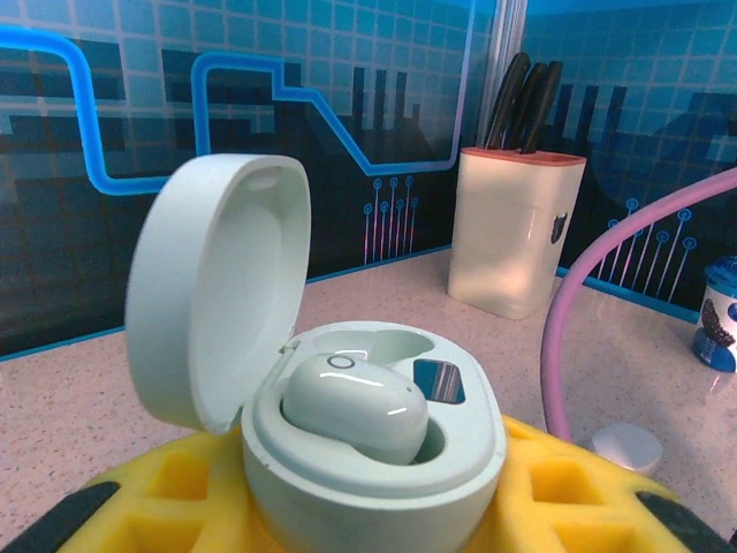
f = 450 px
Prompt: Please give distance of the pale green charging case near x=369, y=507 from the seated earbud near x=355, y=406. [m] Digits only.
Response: 0.013

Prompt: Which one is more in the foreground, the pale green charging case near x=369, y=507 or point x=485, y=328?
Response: pale green charging case near x=369, y=507

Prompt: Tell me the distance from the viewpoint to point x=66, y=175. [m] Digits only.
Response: 0.448

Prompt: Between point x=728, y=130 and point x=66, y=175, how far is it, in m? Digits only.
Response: 0.811

